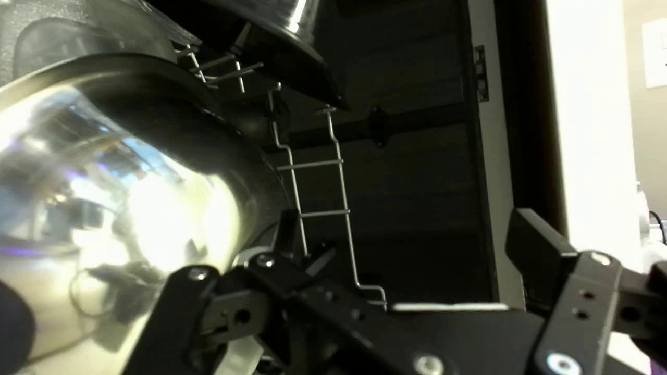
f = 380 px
Operator: Range to the spot at (x=208, y=295), in centimeters? Just the number.
Robot: 9.9
Operator: How far from the camera would you say the spot at (x=297, y=299) is, in centimeters? Just the number.
Robot: 9.1
Operator: Tell me if the spot at (x=170, y=314) is beyond 4 cm from the camera. Reply YES or NO.
Robot: YES
Operator: Looking at this photo, what's the depth of the spot at (x=582, y=198), in centimeters? Just the number.
Robot: 26.1
Operator: From the spot at (x=632, y=330), how far is the spot at (x=170, y=314), in centimeters? Just the number.
Robot: 13.2
